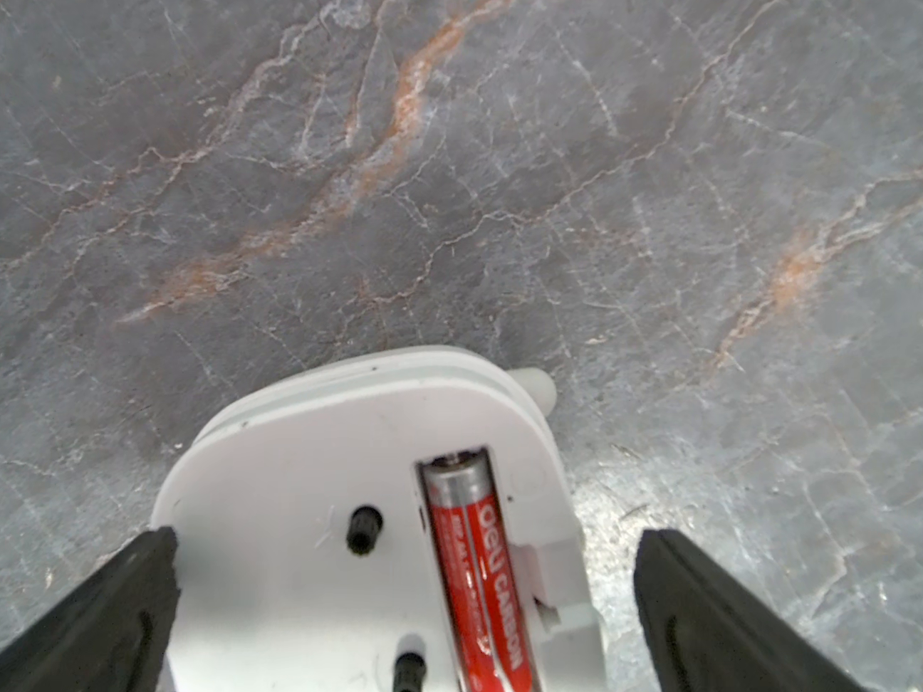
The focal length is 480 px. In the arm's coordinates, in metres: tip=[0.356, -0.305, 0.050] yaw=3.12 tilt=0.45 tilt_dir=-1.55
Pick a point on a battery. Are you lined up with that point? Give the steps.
Battery: at (466, 513)
Going straight down, the gripper lands at: (399, 559)
Gap right in the picture ≈ 0.014 m
Gap up in the picture ≈ 0.009 m
Picture right, in the arm's axes = (cos(yaw), sin(yaw)) = (cos(3.12), sin(3.12)) = (-1.000, 0.022)
Picture up, in the arm's axes = (-sin(yaw), cos(yaw)) = (-0.022, -1.000)
Move = gap right × picture right + gap up × picture up = 0.014 × (-1.000, 0.022) + 0.009 × (-0.022, -1.000) = (-0.014, -0.009) m
Goal = tip + move = (0.356, -0.305) + (-0.014, -0.009) = (0.342, -0.314) m
Distance to move = √((-0.014)² + (-0.009)²) = 0.017 m
Lined up (within 0.02 m)? 0.017 < 0.02, so yes
